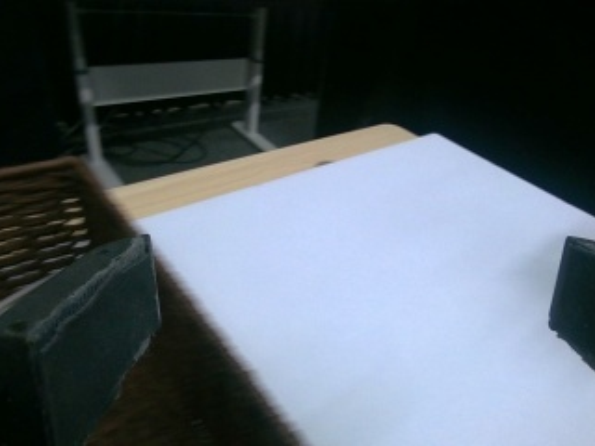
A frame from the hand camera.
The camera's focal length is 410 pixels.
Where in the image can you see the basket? (8,231)
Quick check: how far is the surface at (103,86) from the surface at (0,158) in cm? 47.7
